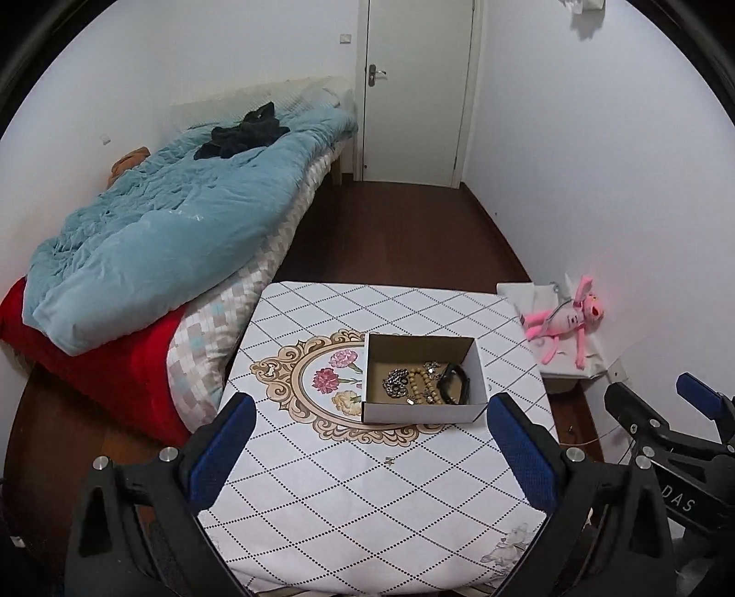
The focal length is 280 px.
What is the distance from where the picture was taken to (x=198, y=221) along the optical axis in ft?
1.599

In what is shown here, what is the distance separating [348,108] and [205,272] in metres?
1.822

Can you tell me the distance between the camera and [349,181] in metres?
2.221

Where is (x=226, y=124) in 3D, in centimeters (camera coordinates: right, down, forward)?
(-96.7, -126.0, 140.2)

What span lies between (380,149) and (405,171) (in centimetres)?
30.0

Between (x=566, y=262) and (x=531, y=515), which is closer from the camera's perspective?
(x=531, y=515)

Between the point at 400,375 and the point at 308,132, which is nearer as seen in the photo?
the point at 400,375

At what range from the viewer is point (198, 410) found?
0.414m

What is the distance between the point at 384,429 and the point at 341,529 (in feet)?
0.533

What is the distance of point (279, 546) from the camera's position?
255 mm

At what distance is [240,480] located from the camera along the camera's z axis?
0.314 m

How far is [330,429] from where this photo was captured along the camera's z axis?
1.263ft

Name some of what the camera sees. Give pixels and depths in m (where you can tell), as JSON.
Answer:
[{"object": "silver chain", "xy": [396, 384]}, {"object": "table", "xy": [368, 496], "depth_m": 0.317}, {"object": "black band", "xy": [455, 384]}, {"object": "beaded bracelet", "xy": [421, 385]}]

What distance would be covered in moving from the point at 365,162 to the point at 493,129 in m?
1.068

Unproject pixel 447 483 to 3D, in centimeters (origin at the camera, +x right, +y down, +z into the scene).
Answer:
(10.8, 23.8, 33.0)

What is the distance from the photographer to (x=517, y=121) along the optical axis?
45.36 inches

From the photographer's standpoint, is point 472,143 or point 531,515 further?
point 472,143

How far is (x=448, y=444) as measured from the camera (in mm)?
372
